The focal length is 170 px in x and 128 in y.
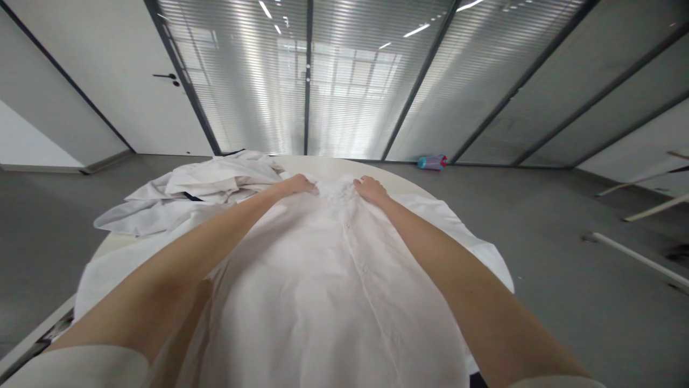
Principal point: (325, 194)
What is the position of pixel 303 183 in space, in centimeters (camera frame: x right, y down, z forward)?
(-5.0, -3.3, 39.4)

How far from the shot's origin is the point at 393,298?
26.8 cm

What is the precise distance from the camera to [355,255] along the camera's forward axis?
0.326 meters

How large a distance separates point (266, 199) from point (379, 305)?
0.285 m

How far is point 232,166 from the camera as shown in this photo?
431 mm

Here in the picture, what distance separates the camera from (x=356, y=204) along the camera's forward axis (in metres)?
0.440

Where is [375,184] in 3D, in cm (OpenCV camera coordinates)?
(12.8, -3.3, 43.1)

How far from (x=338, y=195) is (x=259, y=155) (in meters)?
0.323

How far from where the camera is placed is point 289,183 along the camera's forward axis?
1.145 ft

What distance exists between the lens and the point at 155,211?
405 millimetres

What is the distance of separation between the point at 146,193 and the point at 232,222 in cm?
36.5

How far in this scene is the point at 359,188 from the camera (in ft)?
1.514

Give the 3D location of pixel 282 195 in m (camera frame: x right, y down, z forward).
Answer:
(-0.084, 0.004, 0.342)

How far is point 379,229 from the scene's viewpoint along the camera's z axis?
1.252 feet

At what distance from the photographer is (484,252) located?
34.8cm

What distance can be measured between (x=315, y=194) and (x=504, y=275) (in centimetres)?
44.5
